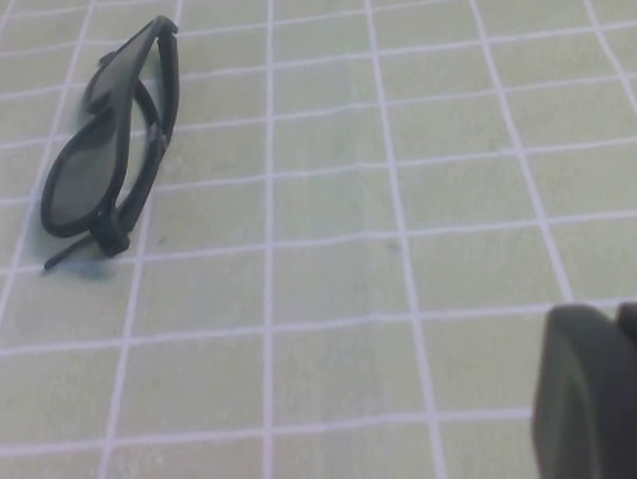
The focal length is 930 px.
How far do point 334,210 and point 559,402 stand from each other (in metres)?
0.25

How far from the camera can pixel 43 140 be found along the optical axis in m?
0.40

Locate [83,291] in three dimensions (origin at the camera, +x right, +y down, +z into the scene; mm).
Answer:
(-85, 19, 334)

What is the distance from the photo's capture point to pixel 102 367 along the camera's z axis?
307mm

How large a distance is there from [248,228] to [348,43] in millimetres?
128

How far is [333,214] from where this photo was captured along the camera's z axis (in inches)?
13.82

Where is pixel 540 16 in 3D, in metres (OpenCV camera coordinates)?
(0.102, -0.103, 0.438)

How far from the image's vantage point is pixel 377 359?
29.9cm

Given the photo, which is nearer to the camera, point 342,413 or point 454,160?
point 342,413

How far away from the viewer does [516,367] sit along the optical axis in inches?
11.53

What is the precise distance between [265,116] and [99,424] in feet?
0.53

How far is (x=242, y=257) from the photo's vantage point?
1.111 ft

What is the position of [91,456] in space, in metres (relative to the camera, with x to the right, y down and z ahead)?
(-0.069, 0.066, 0.282)

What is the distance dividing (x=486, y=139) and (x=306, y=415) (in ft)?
0.48

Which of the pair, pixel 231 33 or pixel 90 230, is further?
pixel 231 33

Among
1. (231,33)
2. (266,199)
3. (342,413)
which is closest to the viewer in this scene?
(342,413)

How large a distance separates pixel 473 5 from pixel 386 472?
259 millimetres

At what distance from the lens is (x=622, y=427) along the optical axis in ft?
0.28

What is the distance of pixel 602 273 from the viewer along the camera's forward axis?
31.9 cm

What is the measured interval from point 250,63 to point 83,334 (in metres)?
0.17

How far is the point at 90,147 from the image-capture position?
36.3cm

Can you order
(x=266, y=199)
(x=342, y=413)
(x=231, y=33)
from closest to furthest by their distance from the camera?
(x=342, y=413), (x=266, y=199), (x=231, y=33)

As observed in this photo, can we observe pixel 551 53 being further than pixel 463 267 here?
Yes
